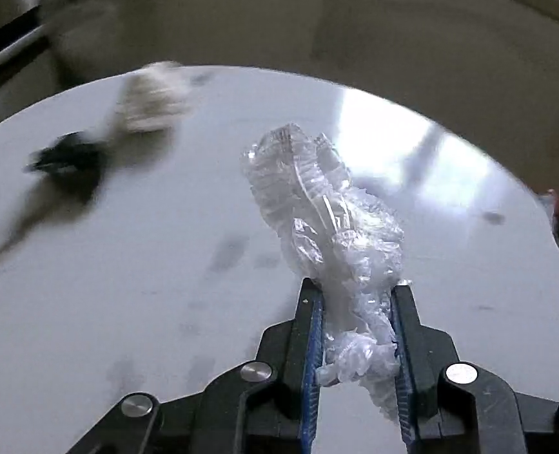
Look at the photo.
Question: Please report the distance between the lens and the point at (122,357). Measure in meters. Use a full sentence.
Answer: From the viewpoint of this photo, the point at (122,357) is 0.193 m away.

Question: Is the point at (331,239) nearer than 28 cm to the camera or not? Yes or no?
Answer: yes

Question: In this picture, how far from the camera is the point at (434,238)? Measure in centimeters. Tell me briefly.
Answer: The point at (434,238) is at a depth of 25.1 cm.

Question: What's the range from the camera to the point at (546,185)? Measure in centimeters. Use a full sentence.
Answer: From the lens, the point at (546,185) is about 63.4 cm away.

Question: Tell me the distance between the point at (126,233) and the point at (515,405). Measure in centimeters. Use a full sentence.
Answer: The vector from the point at (126,233) to the point at (515,405) has a length of 22.5 cm.

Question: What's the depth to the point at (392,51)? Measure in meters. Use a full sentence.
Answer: Looking through the camera, the point at (392,51) is about 0.611 m away.

